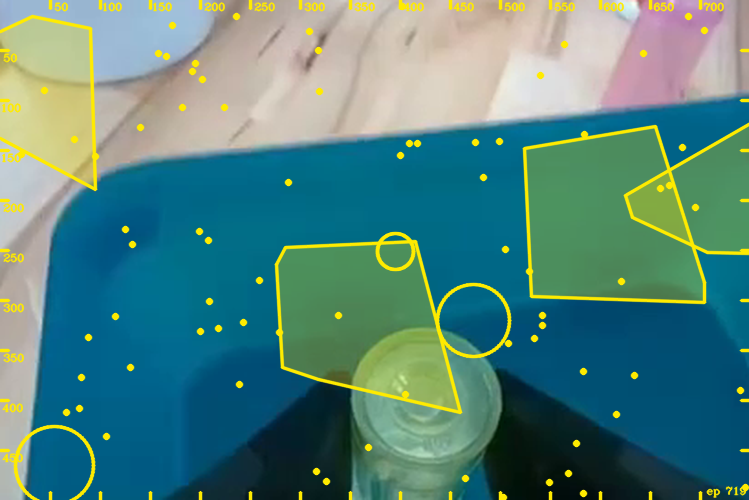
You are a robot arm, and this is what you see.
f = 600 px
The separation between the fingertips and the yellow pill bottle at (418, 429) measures 0.9 inches.
